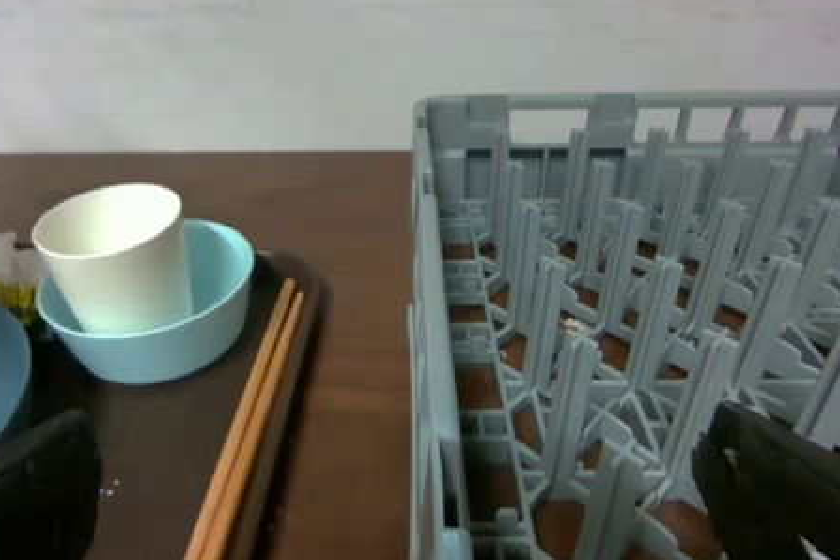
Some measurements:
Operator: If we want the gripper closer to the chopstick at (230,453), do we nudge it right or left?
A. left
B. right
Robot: A
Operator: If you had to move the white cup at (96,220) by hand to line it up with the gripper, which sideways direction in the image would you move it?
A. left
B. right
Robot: B
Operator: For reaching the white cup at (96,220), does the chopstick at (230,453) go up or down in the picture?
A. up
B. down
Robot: A
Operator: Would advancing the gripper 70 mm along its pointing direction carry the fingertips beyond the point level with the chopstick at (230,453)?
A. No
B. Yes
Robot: A
